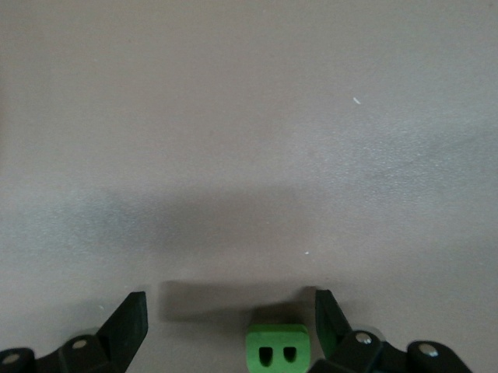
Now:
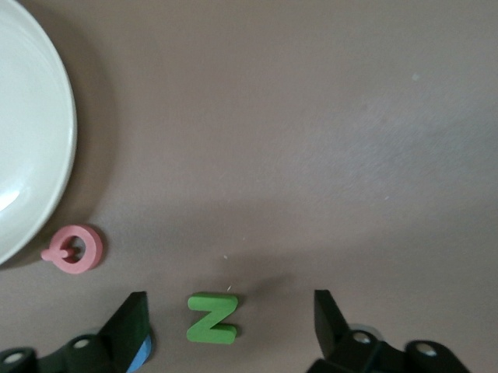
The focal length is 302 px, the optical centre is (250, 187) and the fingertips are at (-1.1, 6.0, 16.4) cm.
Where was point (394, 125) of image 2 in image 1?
[324, 160]
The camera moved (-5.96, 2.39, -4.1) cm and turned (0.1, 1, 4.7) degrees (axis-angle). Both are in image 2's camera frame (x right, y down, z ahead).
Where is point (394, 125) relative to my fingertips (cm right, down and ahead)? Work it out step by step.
Same point in image 1: (324, 160)
Lens distortion: small
Corrected for the turn = (324, 160) rotated by (-0.1, -1, -4.7) degrees = (316, 155)
Parallax in x = 316 − 394 = -78 px
Pixels from centre = 316 − 250 = 66 px
Depth = (focal length × move right − pixels from centre × move ahead) / parallax = (302 × (-5.96) − 66 × (-4.1)) / (-78) = (-1799.92 − (-270.6)) / (-78) = -1529.32 / (-78) = 19.6 cm
Right of the camera = (x − centre x) × depth / focal length = (394 − 250) × 19.6 / 302 = 9.3 cm
Down from the camera = (y − centre y) × depth / focal length = (125 − 187) × 19.6 / 302 = -4.0 cm
From the fingertips = (right, down, depth) − fingertips = (9.3, -4.0, 19.6) − (-1.1, 6.0, 16.4) = (10.4, -10.0, 3.2) cm
Would closing now pinch that exact spot? no
